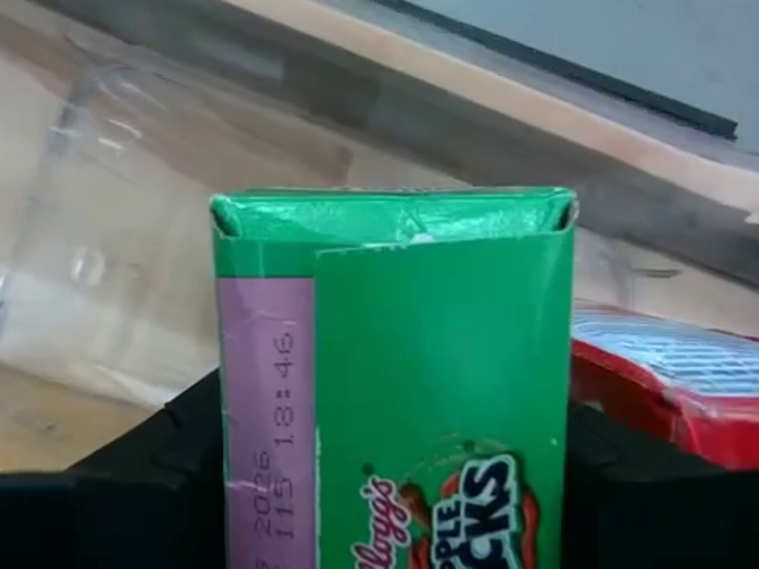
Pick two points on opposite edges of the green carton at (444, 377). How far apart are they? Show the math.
Physical size ≈ 4.1 cm
Edge pixels: (220, 377), (568, 377)
Size in pixels = 568 − 220 = 348 px
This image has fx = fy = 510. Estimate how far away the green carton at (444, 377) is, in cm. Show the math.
Depth = focal length × physical size ÷ size in pixels = 510 × 4.1 ÷ 348 = 6.0 cm
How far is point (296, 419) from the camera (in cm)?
6.0
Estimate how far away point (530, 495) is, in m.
0.06
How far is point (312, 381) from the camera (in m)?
0.06
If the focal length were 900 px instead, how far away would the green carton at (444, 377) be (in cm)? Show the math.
Depth = focal length × physical size ÷ size in pixels = 900 × 4.1 ÷ 348 = 10.6 cm
